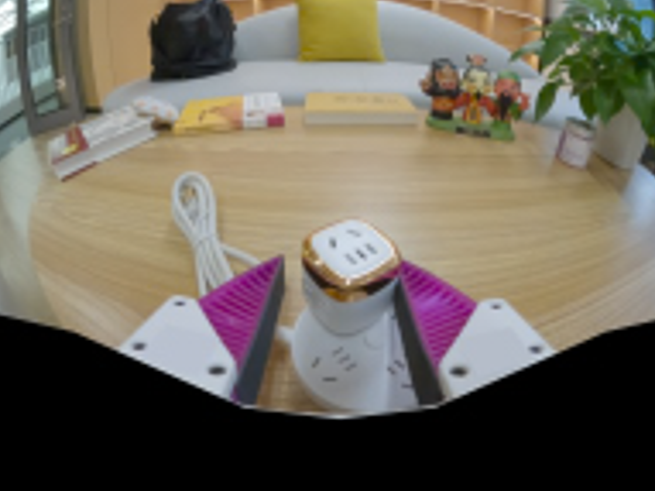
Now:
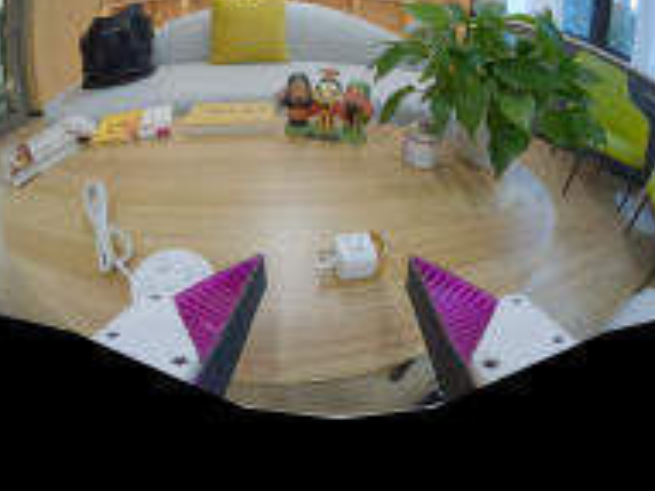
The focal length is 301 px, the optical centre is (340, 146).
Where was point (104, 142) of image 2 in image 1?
[191, 130]
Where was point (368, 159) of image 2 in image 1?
[528, 157]
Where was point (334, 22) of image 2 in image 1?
[427, 22]
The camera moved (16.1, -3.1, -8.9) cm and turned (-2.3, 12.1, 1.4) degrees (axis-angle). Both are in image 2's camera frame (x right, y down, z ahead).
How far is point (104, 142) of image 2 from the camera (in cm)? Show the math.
In image 1: (191, 130)
Lens distortion: too large to triangulate
Depth by eye ≈ 50.0 cm
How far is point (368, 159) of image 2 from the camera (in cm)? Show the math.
In image 1: (528, 157)
Lens distortion: too large to triangulate
Depth by eye ≈ 57.1 cm
